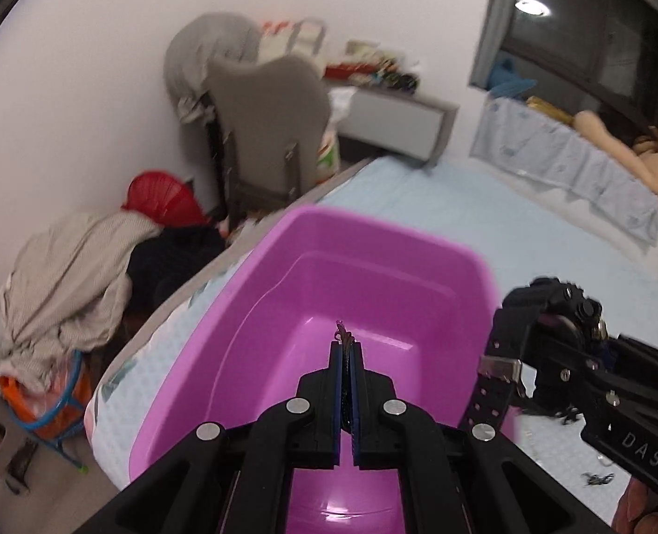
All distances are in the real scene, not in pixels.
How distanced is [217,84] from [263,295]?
2.539 feet

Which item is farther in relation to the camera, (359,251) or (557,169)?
(557,169)

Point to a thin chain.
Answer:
(343, 335)

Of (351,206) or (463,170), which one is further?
(463,170)

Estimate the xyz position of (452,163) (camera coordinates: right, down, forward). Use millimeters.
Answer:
(548, -473, 1138)

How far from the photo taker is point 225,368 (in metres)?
0.229

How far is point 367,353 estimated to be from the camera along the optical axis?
411mm

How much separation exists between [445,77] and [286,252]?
1.224m

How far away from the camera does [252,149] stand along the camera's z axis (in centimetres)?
86.5

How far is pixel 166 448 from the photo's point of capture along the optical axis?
5.48 inches

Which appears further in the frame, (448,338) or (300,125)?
(300,125)

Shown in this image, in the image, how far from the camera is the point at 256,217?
1068mm

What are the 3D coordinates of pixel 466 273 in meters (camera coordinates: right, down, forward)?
(0.171, 0.008, 0.327)

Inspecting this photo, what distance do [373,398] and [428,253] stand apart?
284 mm

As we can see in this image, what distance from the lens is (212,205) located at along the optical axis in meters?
1.450

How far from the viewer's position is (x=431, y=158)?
0.888 m

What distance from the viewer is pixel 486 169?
3.764 feet

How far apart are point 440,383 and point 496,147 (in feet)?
3.958
